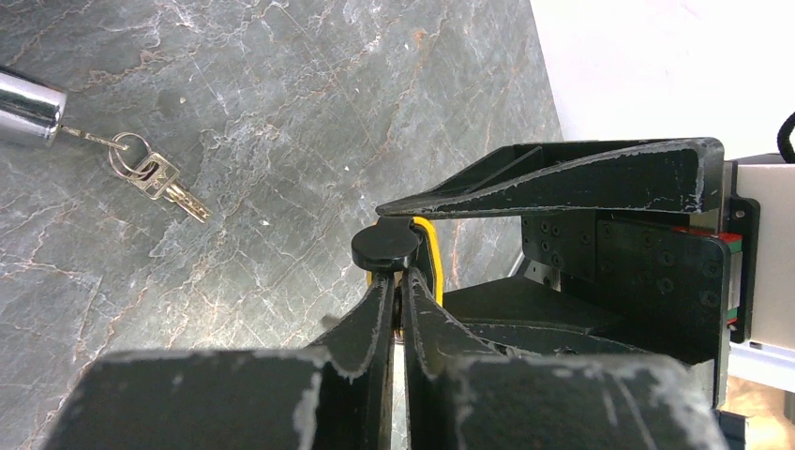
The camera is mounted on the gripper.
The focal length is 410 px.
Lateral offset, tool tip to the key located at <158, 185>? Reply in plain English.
0.112 metres left to line up with the key located at <158, 185>.
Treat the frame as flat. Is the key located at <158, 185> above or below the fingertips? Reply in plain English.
In the frame, the key located at <158, 185> is above the fingertips.
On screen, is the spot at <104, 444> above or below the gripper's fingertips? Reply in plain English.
The spot at <104, 444> appears below the gripper's fingertips in the picture.
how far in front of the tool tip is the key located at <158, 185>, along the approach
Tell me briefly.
About 0.054 metres, forward only.
